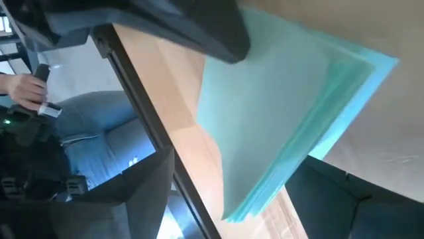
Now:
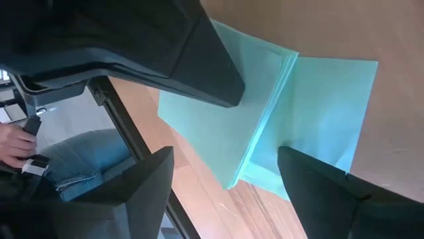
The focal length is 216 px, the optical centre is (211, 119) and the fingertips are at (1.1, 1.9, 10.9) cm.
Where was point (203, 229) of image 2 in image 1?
[206, 192]
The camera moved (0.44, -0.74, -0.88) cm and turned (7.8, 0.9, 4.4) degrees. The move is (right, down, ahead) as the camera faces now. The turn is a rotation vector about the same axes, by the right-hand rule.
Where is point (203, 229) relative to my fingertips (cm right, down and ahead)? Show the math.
Match in image 1: (206, 192)
Lens distortion: small
Corrected for the turn = (206, 192) rotated by (-7.8, -0.9, -4.4) degrees = (209, 227)
Disparity in x = 209 - 203 = 6 px, too small to triangulate
Depth by eye ≈ 18.6 cm
Right of the camera = (x - centre x) * depth / focal length = (203 - 211) * 18.6 / 216 = -0.7 cm
Down from the camera = (y - centre y) * depth / focal length = (229 - 119) * 18.6 / 216 = 9.5 cm
From the fingertips = (right, down, depth) - fingertips = (-0.7, 9.5, 18.6) - (1.1, 1.9, 10.9) = (-1.8, 7.6, 7.7) cm
Is that point where the fingertips would close? no
